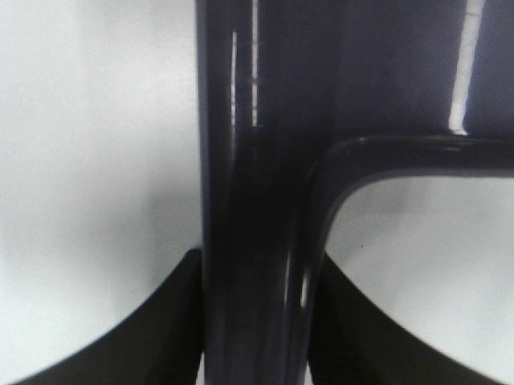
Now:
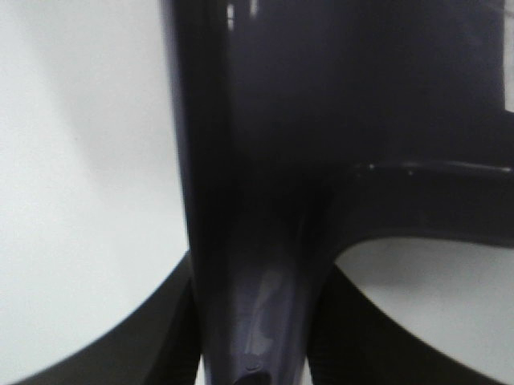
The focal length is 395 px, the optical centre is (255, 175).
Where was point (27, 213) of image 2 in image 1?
out of view
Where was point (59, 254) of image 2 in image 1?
out of view
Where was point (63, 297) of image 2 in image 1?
out of view
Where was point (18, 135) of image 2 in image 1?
out of view
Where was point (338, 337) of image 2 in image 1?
on the gripper
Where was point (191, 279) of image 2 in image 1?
on the gripper
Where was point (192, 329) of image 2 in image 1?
on the gripper
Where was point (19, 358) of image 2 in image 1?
out of view
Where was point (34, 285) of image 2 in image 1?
out of view
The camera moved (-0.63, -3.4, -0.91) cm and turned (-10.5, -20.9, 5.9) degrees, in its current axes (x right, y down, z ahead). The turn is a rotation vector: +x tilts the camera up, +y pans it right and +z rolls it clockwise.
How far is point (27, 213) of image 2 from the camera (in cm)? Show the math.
Same point in image 1: out of view, so can't triangulate
Estimated depth ~ 13.2 cm
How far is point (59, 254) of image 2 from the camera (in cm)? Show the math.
Same point in image 1: out of view, so can't triangulate
Estimated depth ~ 14.1 cm
